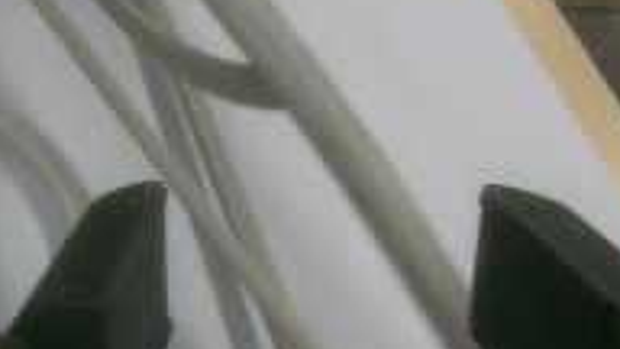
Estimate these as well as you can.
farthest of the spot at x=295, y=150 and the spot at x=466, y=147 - The spot at x=466, y=147.
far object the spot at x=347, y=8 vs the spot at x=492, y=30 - The spot at x=492, y=30.
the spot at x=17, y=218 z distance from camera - 223 millimetres.
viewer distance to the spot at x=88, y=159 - 248 millimetres.
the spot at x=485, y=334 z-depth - 104 millimetres.
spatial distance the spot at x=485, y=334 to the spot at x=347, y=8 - 289 millimetres.
